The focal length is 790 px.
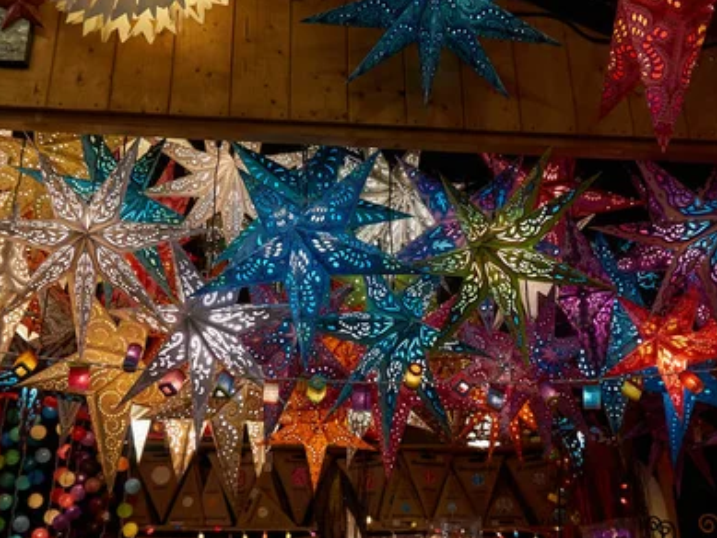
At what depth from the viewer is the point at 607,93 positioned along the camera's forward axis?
9.40 feet

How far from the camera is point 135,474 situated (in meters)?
8.18

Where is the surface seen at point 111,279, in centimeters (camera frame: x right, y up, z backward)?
(-103, -4, -328)

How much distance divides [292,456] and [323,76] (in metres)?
6.01

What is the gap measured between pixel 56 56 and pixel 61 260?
827mm

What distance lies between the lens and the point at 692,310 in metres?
4.22

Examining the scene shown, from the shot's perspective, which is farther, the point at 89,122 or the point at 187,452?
the point at 187,452

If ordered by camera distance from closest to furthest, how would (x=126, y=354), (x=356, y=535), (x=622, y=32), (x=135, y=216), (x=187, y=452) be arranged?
(x=622, y=32) < (x=135, y=216) < (x=126, y=354) < (x=187, y=452) < (x=356, y=535)

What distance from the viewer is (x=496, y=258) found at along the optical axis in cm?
329

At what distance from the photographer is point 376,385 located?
175 inches

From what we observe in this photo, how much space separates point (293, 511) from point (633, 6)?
6.83 meters

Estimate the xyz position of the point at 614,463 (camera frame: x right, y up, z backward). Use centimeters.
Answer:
(265, -202, -826)

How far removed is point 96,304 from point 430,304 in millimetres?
1846

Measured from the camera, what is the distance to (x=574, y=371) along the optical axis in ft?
16.1

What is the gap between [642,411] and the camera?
7463 millimetres

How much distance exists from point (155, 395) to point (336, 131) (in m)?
2.24

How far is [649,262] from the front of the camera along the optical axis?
4186 millimetres

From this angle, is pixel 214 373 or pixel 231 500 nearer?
pixel 214 373

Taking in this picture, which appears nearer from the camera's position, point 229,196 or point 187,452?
point 229,196

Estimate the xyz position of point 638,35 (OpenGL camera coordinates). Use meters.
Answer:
(0.90, 0.75, -2.60)

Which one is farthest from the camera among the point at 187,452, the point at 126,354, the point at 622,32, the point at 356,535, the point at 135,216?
the point at 356,535

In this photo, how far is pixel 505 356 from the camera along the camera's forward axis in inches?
187

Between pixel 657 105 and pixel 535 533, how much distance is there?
684 cm
